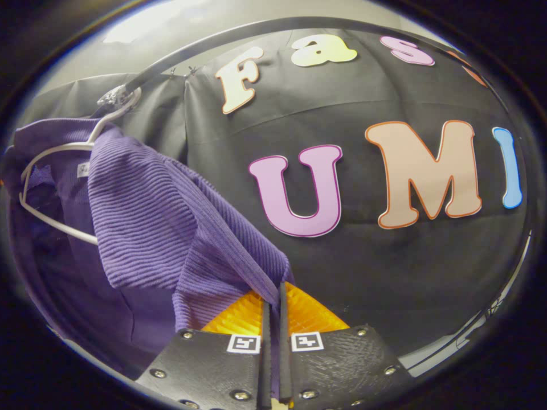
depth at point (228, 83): 61 cm.
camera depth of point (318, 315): 8 cm.
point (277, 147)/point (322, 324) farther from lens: Point (277, 147).
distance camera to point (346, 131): 41 cm.
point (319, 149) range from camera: 45 cm.
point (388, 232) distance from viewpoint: 40 cm.
